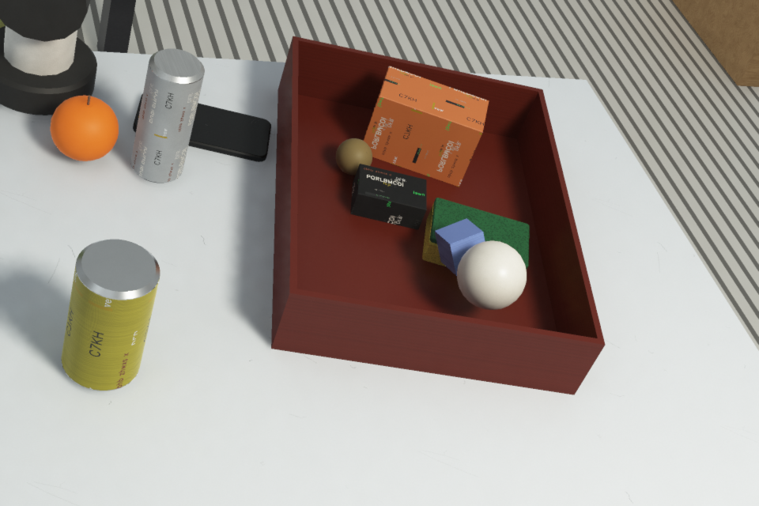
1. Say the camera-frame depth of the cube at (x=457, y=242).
115.2 cm
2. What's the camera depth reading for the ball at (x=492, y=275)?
110.8 cm
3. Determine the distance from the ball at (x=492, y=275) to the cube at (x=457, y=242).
6.1 cm
